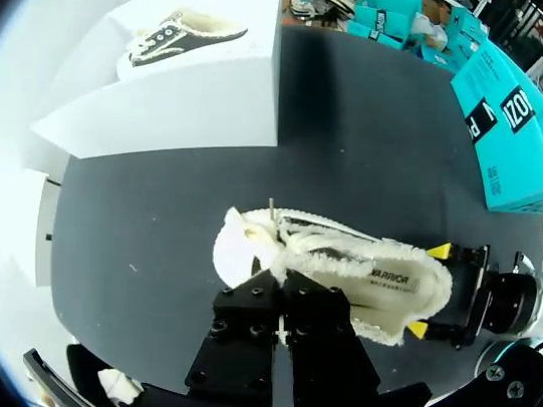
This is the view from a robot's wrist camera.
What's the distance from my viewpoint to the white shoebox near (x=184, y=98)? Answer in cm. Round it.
16 cm from the camera.
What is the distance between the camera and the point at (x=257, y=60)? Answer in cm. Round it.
It's 12 cm away.
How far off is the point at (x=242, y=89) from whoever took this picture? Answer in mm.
Estimated at 148 mm.
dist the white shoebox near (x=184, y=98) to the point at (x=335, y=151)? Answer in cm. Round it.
18 cm
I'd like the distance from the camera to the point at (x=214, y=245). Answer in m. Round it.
The camera is 0.23 m from the point at (x=214, y=245).
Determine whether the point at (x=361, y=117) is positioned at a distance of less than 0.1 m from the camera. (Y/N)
N
